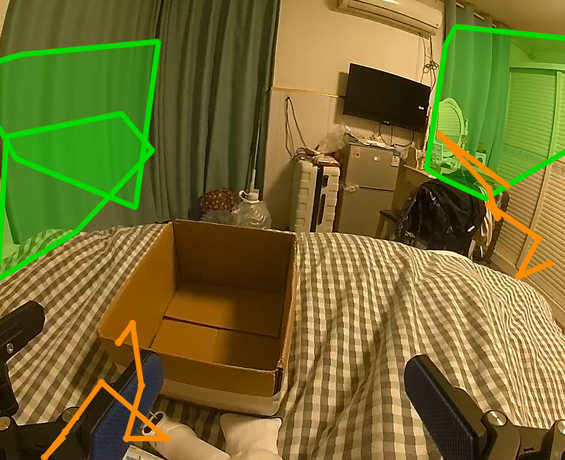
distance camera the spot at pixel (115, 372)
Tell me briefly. Maybe 0.28 m.
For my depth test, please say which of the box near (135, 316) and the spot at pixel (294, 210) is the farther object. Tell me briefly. I think the spot at pixel (294, 210).
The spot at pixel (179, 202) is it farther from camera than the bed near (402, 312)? Yes.
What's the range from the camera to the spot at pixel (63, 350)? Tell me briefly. Estimated at 0.25 m.
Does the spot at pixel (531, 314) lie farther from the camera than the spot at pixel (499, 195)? No.
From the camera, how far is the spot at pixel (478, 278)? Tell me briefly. Depth: 0.51 m.
